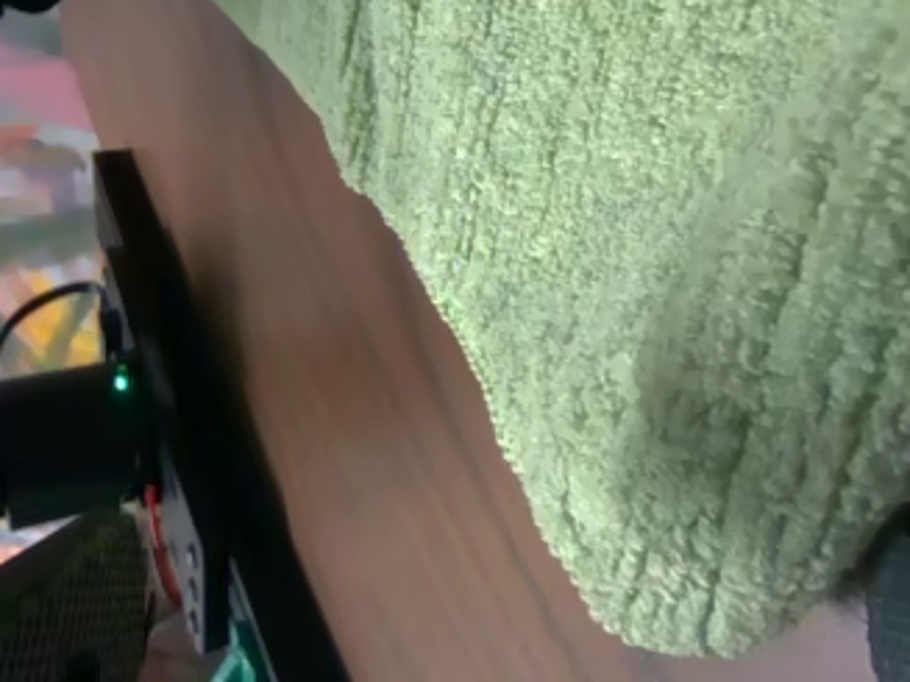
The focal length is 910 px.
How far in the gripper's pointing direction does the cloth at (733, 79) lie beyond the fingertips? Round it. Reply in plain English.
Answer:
It's 3cm.
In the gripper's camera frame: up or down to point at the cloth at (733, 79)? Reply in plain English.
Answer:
I'd say up.
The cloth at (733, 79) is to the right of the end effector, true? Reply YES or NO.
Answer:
YES
